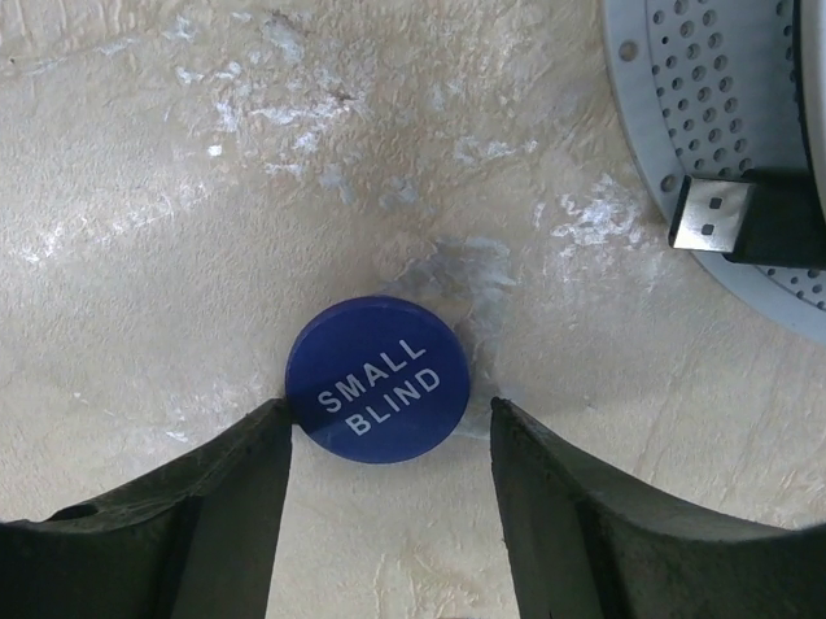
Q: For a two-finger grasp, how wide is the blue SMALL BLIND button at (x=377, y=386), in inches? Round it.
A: about 2 in
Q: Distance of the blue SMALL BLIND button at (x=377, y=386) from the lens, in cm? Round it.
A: about 14 cm
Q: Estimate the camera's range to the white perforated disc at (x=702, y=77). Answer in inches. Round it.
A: about 5 in
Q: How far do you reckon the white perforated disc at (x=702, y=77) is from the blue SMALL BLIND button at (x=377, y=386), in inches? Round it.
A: about 4 in
